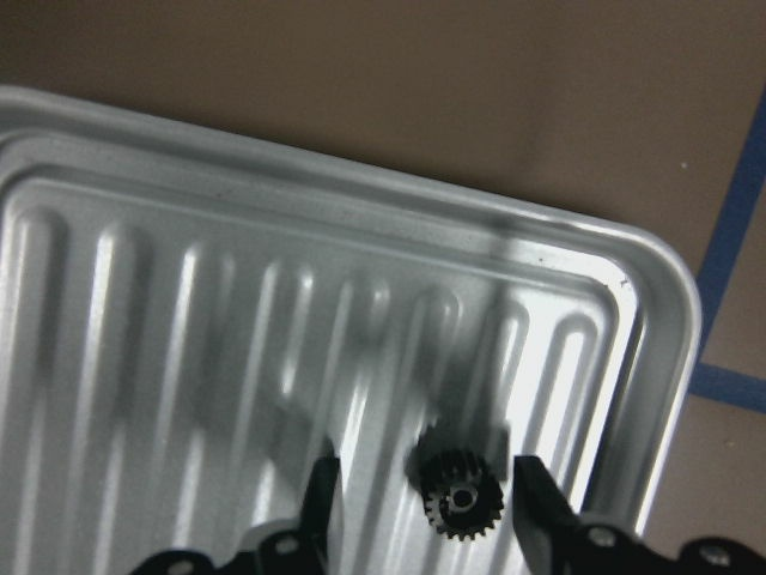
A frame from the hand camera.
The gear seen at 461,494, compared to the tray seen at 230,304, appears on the right side in the image.
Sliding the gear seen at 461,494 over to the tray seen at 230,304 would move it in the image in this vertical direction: up.
